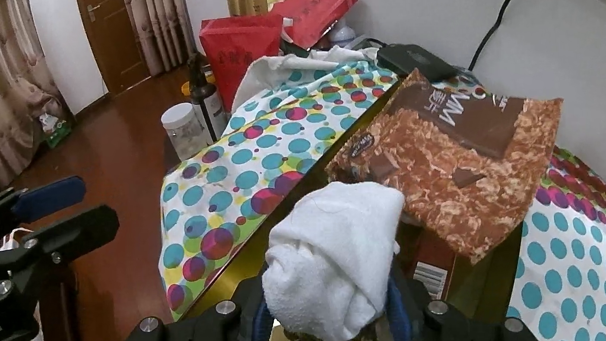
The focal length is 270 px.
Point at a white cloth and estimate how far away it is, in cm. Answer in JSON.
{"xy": [329, 255], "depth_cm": 8.7}
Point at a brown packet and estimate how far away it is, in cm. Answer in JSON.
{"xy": [465, 157], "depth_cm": 12.7}
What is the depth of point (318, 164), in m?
0.195
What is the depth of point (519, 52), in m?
0.291
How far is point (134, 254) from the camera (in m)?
0.885
